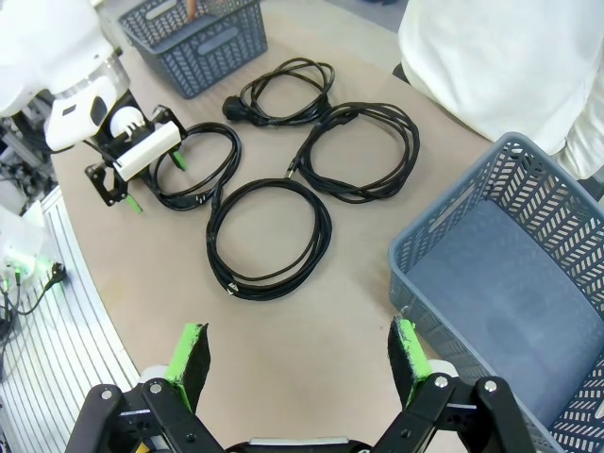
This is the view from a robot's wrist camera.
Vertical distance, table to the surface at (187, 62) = 79 mm
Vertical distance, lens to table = 398 mm
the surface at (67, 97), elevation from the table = 241 mm
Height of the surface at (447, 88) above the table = 34 mm
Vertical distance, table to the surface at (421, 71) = 38 mm
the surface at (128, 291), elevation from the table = 0 mm
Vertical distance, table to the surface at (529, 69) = 133 mm
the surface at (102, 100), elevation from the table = 220 mm
